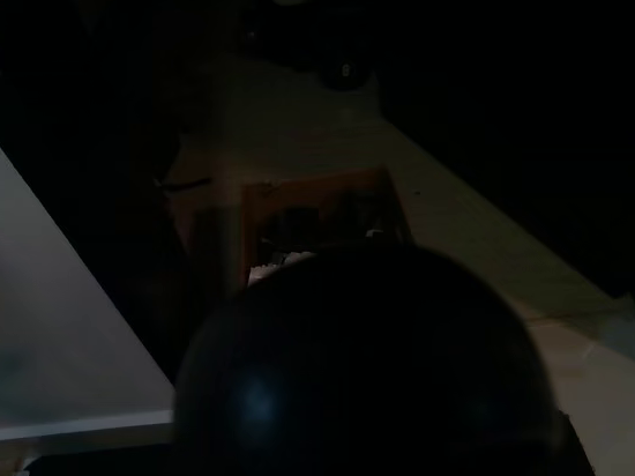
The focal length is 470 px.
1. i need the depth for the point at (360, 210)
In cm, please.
That's 84.7 cm.
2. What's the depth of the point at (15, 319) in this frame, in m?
The camera is 0.443 m from the point at (15, 319).
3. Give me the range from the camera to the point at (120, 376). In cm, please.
I'd say 54.6 cm.
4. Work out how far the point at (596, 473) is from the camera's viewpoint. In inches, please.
26.0 in, roughly.
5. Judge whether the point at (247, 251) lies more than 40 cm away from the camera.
Yes.
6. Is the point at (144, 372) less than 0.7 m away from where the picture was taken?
Yes.
